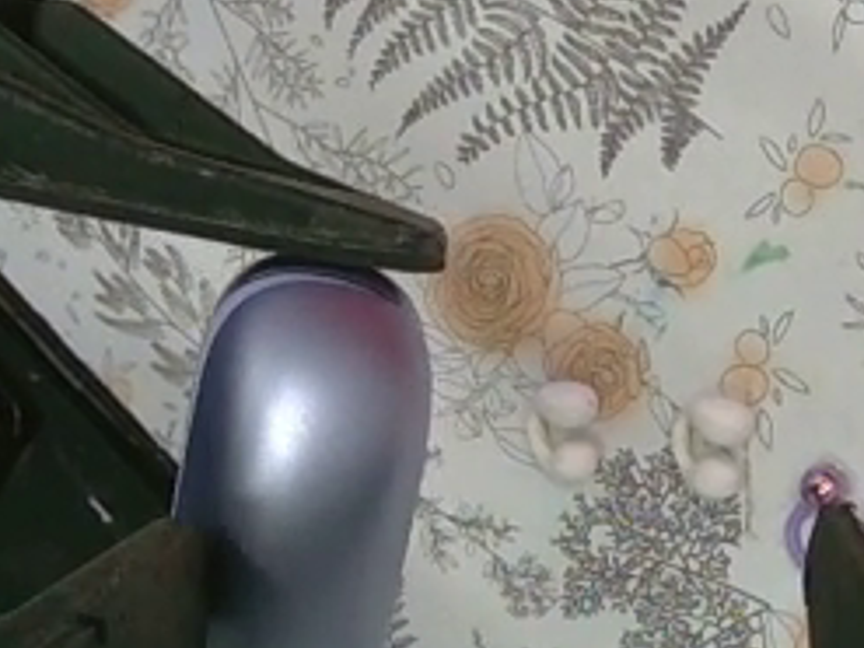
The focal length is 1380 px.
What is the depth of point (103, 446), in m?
0.459
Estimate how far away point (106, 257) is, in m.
0.457
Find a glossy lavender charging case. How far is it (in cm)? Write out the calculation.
Pixel: (306, 429)
Endpoints: (175, 498), (406, 540)
Apparent span = √((406 − 175)² + (540 − 498)²) = 235 px
Real span ≈ 2.8 cm
Distance = focal length × real span / apparent span = 1380 × 2.8 / 235 = 16.4 cm
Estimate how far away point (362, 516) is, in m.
0.165
